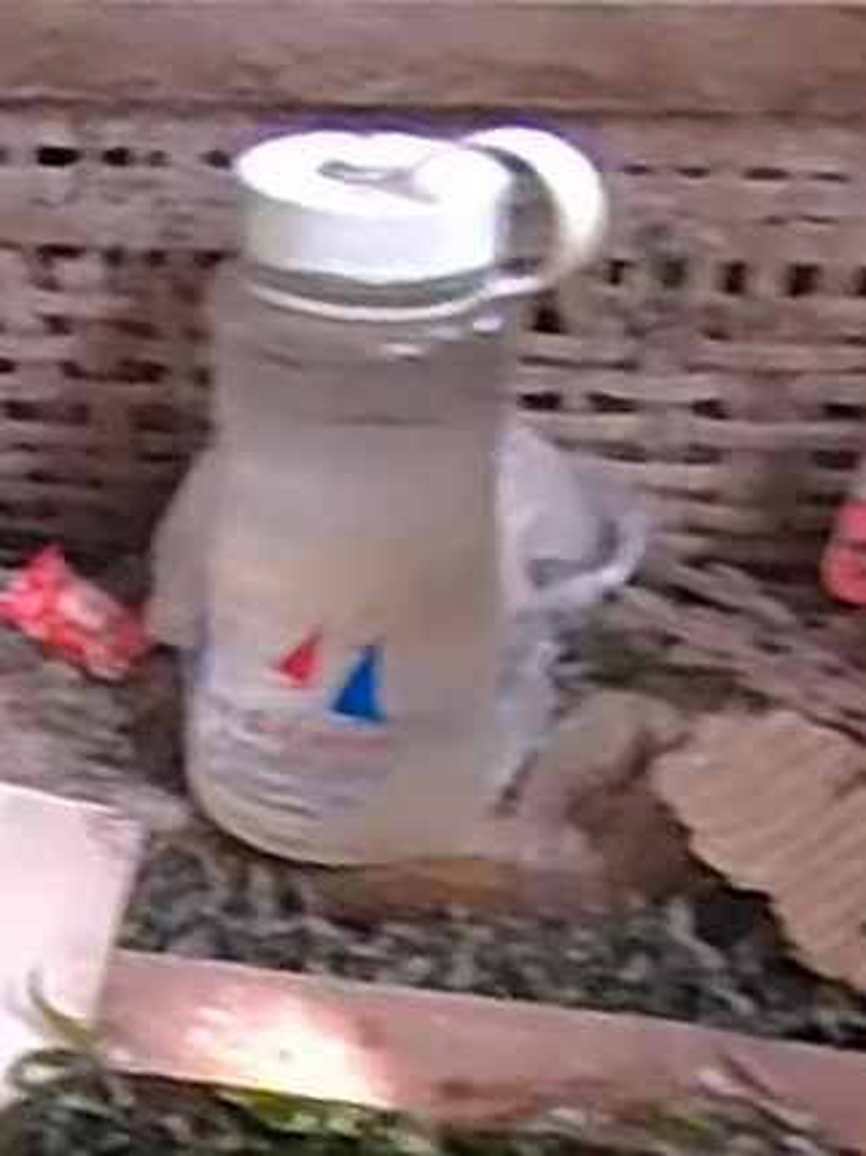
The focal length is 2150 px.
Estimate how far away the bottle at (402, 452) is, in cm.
57.8
